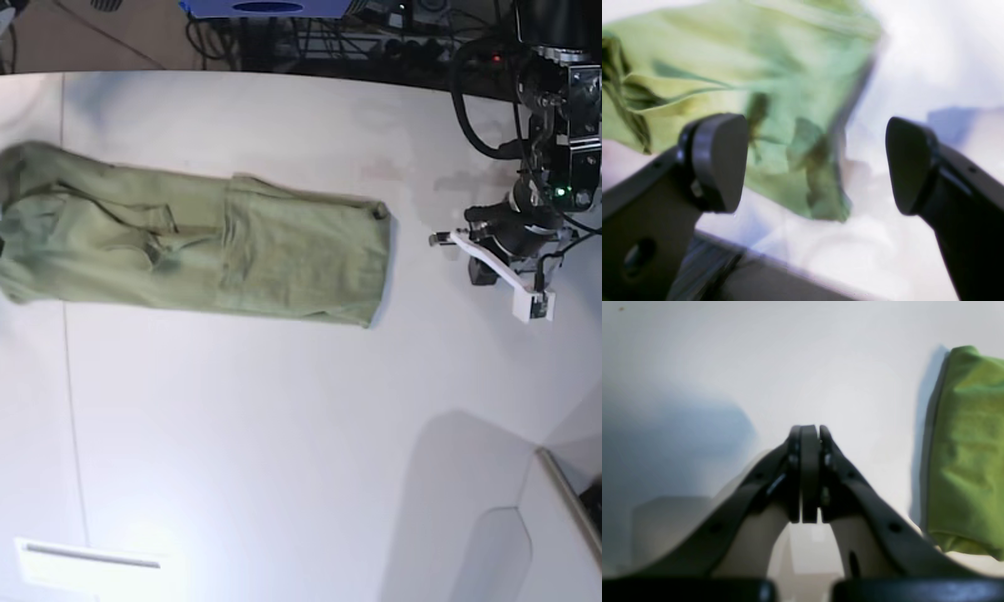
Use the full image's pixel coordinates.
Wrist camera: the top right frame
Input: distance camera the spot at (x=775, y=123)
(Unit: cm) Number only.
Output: 19
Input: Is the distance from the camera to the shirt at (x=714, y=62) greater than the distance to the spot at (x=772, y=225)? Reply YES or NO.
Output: NO
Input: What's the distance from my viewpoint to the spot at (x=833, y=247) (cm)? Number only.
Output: 22
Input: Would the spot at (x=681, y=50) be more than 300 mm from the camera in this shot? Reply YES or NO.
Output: NO
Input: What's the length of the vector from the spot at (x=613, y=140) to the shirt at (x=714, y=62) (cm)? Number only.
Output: 23
